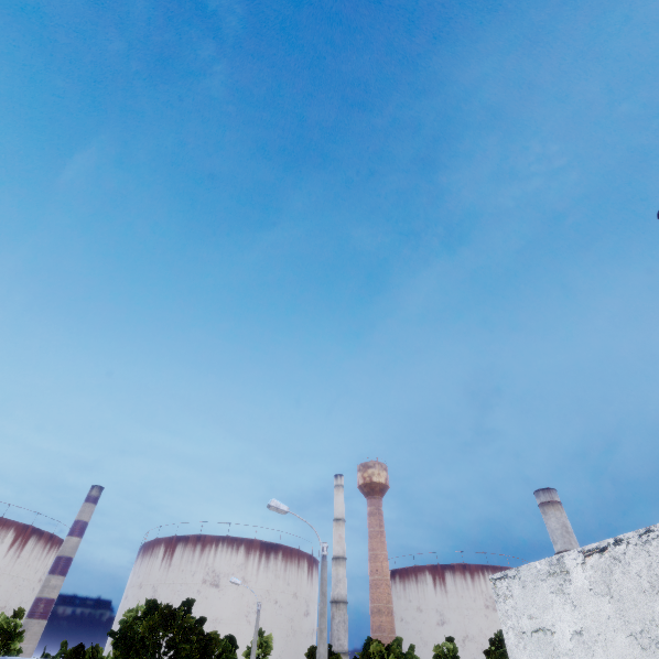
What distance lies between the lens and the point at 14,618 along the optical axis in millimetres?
30846

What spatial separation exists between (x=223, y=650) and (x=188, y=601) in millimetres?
6116

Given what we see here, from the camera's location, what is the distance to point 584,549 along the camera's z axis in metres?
9.57

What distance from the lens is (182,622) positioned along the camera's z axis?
32705 mm

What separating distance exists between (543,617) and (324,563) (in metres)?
7.05

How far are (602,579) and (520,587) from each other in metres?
3.00

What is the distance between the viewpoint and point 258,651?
35.3 meters

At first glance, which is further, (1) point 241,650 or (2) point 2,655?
(1) point 241,650

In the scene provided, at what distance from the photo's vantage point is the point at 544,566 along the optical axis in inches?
415

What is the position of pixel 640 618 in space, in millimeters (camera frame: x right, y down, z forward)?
(7002, 6619, 8037)

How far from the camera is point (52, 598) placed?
72427 mm

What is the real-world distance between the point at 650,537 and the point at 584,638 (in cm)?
335

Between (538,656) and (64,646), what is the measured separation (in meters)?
42.5

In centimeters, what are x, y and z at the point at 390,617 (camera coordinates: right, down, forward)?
(1114, 5427, 6483)

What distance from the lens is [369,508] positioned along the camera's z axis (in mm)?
79036

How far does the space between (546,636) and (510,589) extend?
59.9 inches

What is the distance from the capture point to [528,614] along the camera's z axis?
35.1ft

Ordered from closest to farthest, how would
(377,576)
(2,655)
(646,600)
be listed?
(646,600)
(2,655)
(377,576)

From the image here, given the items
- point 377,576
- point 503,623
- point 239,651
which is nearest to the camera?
point 503,623

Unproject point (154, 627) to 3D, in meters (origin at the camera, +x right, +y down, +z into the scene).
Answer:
(-16.87, 28.96, 32.80)

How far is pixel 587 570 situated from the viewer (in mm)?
9367

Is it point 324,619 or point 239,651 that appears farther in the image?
point 239,651

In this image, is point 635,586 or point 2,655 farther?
point 2,655
